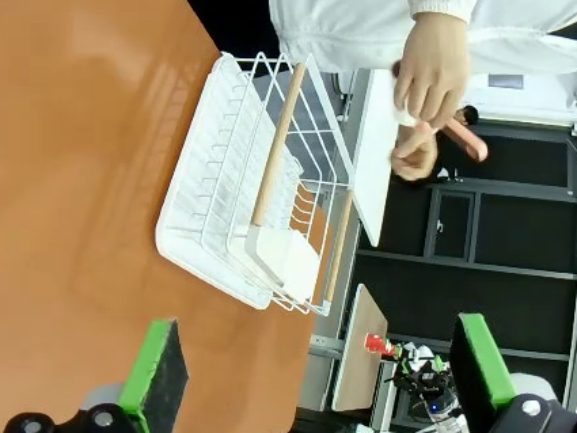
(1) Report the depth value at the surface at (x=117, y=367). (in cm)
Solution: 55.2
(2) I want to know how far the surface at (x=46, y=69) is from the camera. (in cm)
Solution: 40.8
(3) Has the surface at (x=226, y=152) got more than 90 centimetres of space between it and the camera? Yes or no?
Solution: no
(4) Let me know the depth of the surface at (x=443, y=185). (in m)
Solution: 5.224
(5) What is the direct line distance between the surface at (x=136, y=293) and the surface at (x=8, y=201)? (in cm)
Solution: 22.9
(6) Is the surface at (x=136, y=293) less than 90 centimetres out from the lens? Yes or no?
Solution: yes
